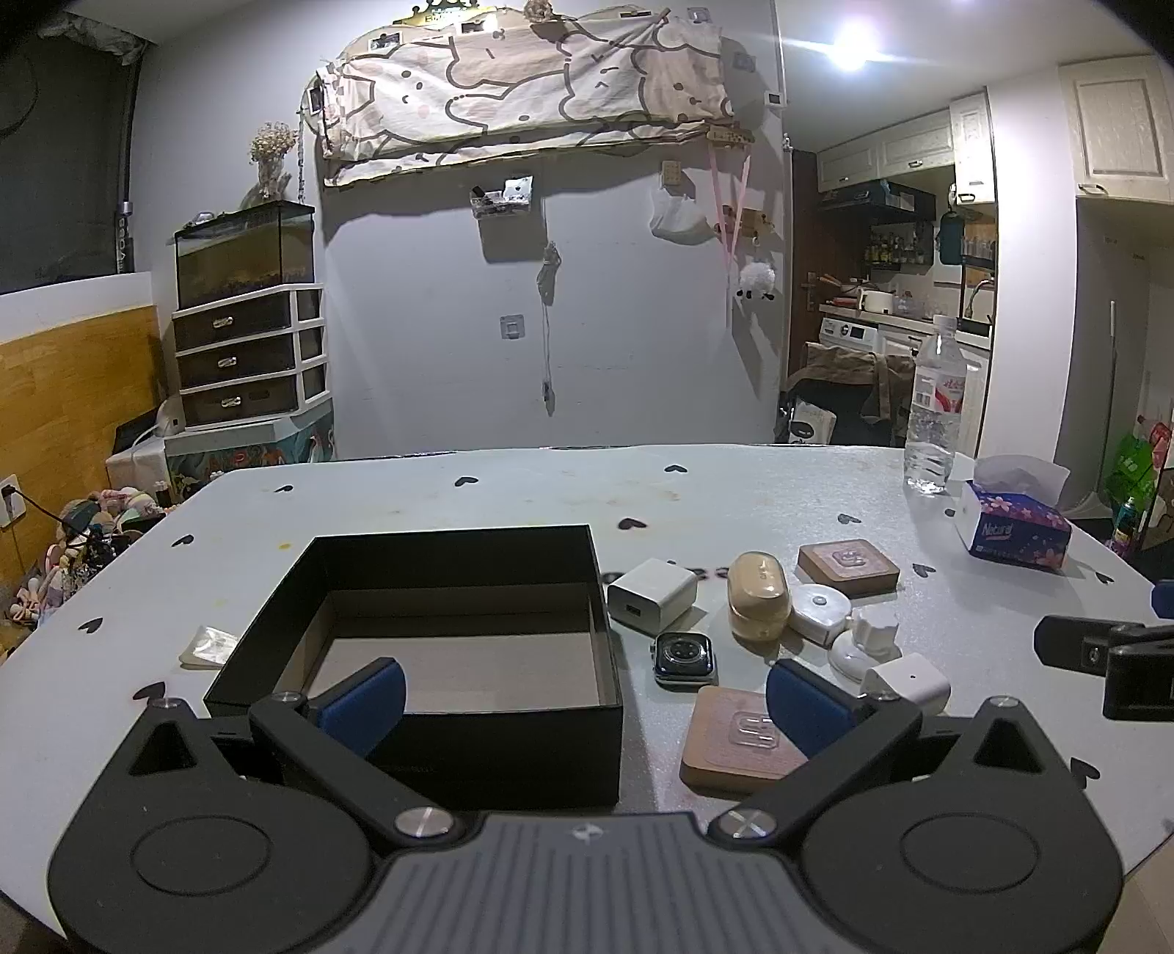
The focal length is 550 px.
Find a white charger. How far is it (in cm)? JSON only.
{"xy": [654, 594], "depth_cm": 36.7}
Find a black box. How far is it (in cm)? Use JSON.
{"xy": [495, 617], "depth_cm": 38.4}
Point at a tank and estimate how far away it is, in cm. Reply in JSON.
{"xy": [263, 246], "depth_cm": 91.0}
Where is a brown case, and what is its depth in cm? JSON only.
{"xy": [853, 568], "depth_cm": 41.2}
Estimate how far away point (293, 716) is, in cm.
8.3
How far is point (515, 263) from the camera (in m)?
1.147
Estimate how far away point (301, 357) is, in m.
1.040
